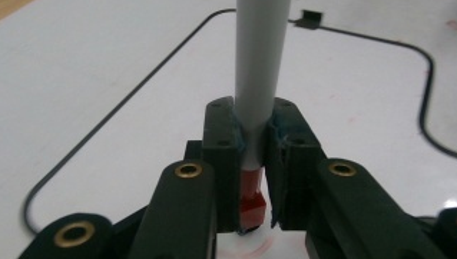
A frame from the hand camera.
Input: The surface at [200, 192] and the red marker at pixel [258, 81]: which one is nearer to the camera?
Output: surface at [200, 192]
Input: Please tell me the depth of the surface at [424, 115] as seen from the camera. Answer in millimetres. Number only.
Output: 168
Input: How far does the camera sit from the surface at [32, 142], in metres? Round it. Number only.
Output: 0.18
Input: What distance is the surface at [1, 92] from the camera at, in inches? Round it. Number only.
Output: 8
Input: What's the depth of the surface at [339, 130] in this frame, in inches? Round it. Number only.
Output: 6
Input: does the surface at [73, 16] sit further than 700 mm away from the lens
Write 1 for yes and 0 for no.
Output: 0
